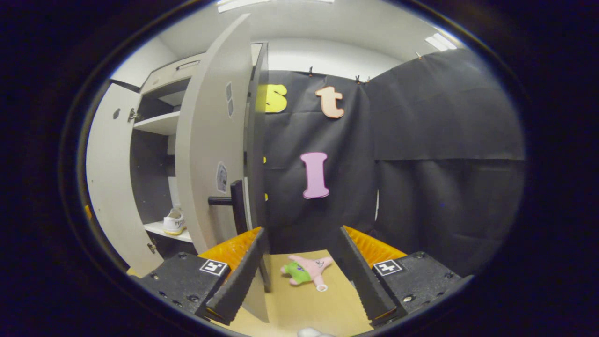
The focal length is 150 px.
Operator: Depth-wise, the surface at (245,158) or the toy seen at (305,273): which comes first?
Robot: surface at (245,158)
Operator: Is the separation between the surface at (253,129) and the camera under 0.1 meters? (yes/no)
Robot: no
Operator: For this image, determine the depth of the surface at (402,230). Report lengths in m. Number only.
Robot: 0.714
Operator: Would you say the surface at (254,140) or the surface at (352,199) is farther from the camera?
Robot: surface at (352,199)
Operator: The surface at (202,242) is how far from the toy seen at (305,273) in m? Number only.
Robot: 0.621
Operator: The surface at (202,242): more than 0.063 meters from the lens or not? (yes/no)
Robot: yes
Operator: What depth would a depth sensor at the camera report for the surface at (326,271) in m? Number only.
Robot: 0.623
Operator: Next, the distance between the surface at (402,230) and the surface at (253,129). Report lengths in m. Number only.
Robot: 0.992
